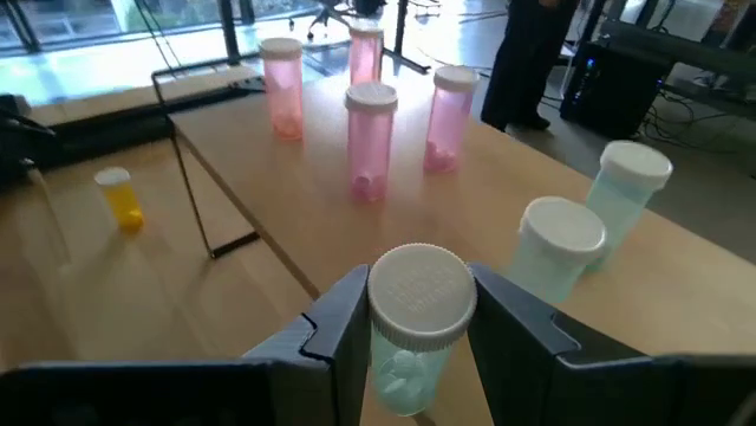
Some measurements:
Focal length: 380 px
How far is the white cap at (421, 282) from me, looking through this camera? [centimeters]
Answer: around 9.0 cm
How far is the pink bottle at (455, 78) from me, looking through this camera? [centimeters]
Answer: around 21.3 cm
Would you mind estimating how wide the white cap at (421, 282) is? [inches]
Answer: around 1.0 in
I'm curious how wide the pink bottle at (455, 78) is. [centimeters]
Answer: around 2.2 cm
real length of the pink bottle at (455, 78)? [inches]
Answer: around 2.5 in
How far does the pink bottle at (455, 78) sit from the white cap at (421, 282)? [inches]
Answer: around 6.1 in
